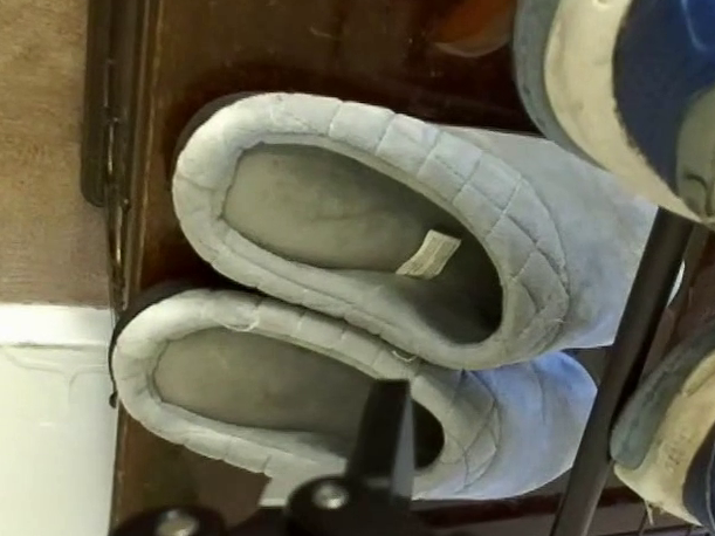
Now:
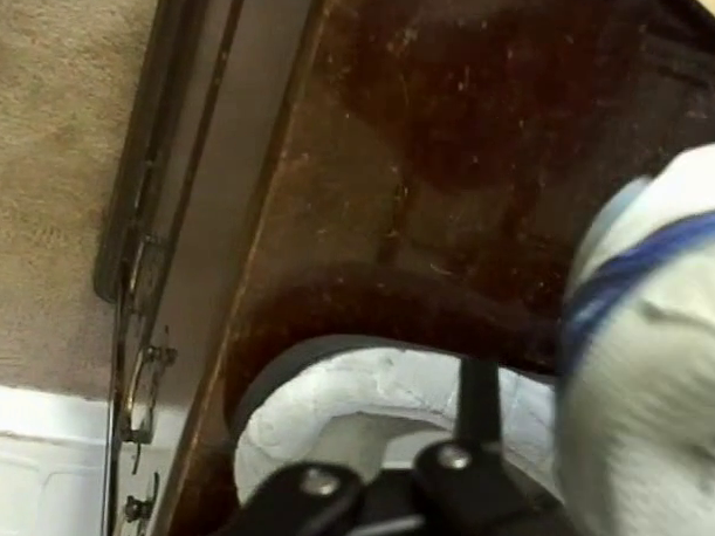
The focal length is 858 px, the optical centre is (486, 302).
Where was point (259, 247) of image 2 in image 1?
[163, 20]
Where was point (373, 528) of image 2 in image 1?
on the gripper
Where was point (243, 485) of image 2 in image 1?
[182, 215]
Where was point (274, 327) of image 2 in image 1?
[190, 92]
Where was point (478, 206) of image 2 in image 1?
out of view
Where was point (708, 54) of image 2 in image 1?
out of view
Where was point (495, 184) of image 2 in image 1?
out of view
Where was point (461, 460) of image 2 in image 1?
on the gripper
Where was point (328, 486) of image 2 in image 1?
on the gripper
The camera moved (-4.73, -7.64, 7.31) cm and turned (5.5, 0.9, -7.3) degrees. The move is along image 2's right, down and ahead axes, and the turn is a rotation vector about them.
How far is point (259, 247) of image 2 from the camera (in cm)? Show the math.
Same point in image 1: (163, 20)
Lens distortion: small
Without the rotation = (163, 20) rotated by (-5.5, -0.9, 7.3) degrees = (190, 69)
Shift in y = 69 - 247 = -178 px
Pixels from centre = 69 - 302 = -233 px
Depth = (focal length * move down - pixels from centre * move ahead) / shift = (858 * (-7.64) - (-233) * 7.31) / (-178) = (-6555.12 - (-1703.23)) / (-178) = -4851.89 / (-178) = 27.3 cm
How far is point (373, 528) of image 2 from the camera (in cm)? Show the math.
Same point in image 1: it moves with the camera, so can't triangulate
Estimated depth ~ 11.5 cm
